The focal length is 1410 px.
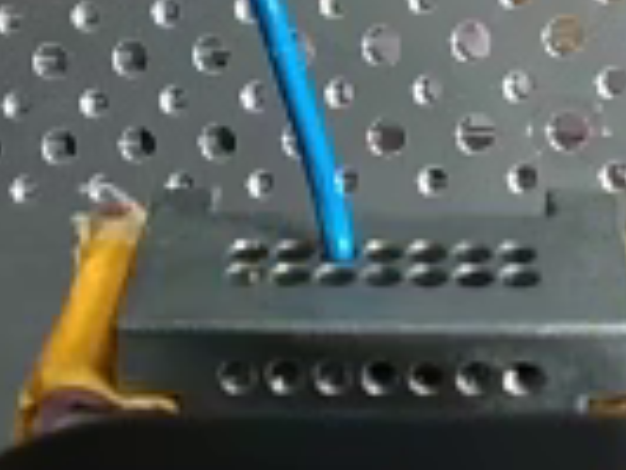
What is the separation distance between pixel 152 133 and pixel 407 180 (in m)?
0.06

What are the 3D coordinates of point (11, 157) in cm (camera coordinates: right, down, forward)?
(-7.2, -1.9, 34.2)

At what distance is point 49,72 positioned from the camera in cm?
33.8

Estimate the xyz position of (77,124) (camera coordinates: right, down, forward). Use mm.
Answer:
(-55, -26, 335)

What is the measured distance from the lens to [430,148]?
311 mm

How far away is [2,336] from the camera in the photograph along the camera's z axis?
350mm

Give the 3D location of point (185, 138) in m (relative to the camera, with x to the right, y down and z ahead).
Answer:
(-0.029, -0.022, 0.328)

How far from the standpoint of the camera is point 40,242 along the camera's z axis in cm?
34.3

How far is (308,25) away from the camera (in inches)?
12.44

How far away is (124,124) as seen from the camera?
1.088 ft

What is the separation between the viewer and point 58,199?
0.34m

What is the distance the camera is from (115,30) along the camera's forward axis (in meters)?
0.33

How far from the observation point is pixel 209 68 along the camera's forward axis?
326 mm
